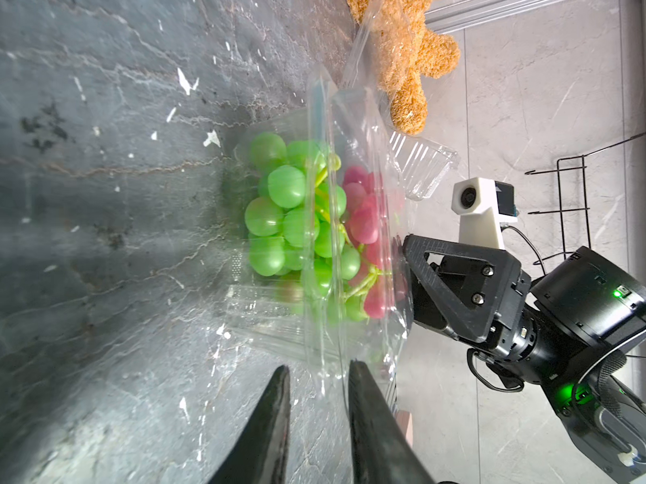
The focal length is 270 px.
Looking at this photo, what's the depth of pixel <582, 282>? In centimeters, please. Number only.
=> 22.0
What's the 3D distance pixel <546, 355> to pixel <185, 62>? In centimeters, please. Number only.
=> 31.7
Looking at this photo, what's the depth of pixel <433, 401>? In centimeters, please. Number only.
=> 63.4
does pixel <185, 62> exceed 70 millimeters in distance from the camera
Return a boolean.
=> True
